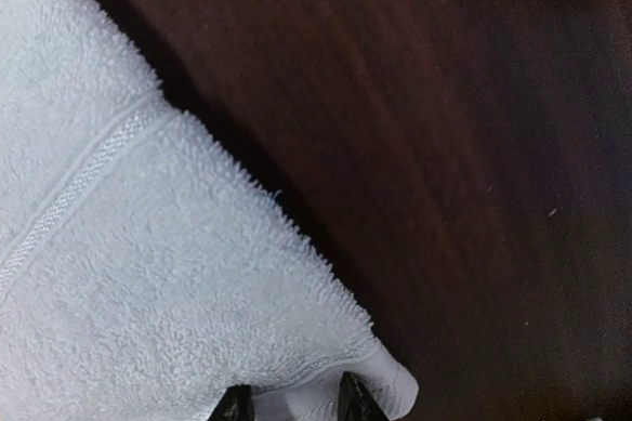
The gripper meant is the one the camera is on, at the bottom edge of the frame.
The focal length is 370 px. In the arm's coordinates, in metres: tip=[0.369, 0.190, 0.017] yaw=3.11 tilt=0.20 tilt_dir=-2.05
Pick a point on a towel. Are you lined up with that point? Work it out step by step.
Towel: pixel (126, 279)
Spot straight below the gripper: (297, 401)
Offset right in the image ≈ -0.039 m
Offset up in the image ≈ 0.041 m
Image right, in the arm's axes = (cos(yaw), sin(yaw)) = (cos(3.11), sin(3.11)) = (-1.000, 0.032)
Image up, in the arm's axes = (-sin(yaw), cos(yaw)) = (-0.032, -1.000)
Move = offset right × image right + offset up × image up = -0.039 × (-1.000, 0.032) + 0.041 × (-0.032, -1.000) = (0.038, -0.042) m
New position = tip + move = (0.369, 0.190) + (0.038, -0.042) = (0.407, 0.148) m
Distance to move = √(0.038² + (-0.042)²) = 0.057 m
Lined up (within 0.02 m)? 0.057 ≥ 0.02, so no
